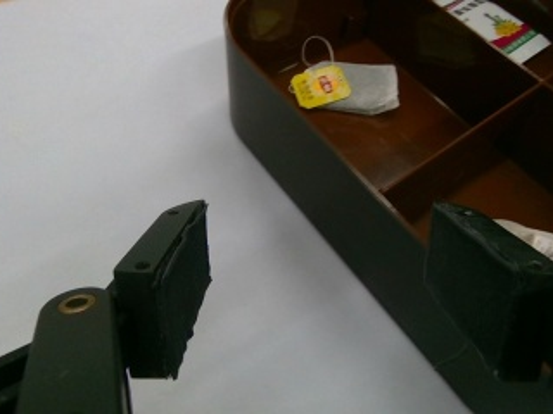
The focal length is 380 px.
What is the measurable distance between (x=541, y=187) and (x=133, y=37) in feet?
0.888

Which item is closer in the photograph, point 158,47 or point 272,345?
point 272,345

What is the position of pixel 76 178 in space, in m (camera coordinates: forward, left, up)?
(0.199, 0.105, 0.015)

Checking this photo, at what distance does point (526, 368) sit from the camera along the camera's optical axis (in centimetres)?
6.6

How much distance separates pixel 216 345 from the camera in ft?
0.536

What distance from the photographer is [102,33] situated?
251 millimetres

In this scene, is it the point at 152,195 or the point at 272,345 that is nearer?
the point at 272,345

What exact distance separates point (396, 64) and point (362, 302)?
16.5 cm

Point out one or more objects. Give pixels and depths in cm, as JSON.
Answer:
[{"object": "tray wall", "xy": [308, 173], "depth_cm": 16.6}, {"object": "tea bag", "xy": [351, 85], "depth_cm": 22.8}]

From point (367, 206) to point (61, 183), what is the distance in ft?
0.515

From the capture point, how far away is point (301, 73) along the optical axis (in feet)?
0.789

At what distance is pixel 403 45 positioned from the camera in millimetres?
240

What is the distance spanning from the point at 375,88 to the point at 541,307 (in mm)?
187

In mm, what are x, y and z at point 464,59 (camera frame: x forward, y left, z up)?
(212, -108, 85)

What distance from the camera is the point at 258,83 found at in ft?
0.532

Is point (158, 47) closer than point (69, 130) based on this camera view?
No

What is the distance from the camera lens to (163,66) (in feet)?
0.788

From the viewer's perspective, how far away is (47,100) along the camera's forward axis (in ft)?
0.726
